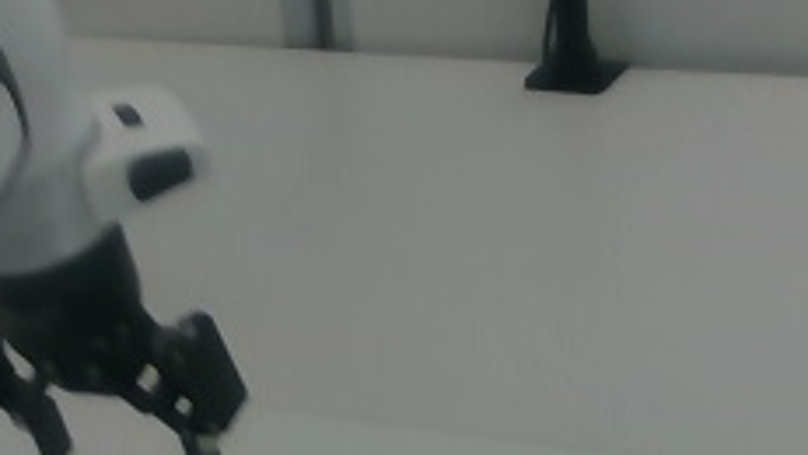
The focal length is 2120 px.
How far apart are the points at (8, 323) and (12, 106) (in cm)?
15.1
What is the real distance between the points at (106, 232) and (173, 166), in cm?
4.8
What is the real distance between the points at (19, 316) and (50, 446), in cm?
13.4
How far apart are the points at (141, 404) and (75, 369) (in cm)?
3.9
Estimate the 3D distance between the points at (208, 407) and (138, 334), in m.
0.050
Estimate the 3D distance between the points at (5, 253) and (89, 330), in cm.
6.4
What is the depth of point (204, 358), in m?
1.038
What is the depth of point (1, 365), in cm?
112.2
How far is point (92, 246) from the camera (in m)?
1.003
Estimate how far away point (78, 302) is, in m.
1.007
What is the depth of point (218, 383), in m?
1.049
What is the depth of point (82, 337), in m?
1.020
